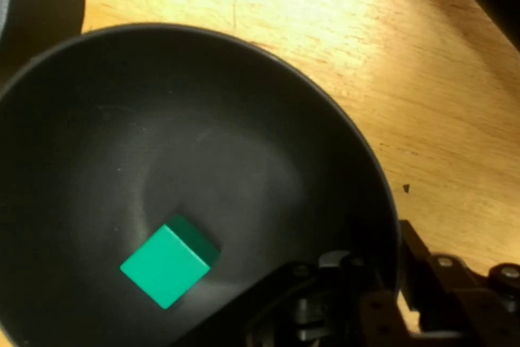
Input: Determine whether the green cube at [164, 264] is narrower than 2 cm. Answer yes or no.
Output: No.
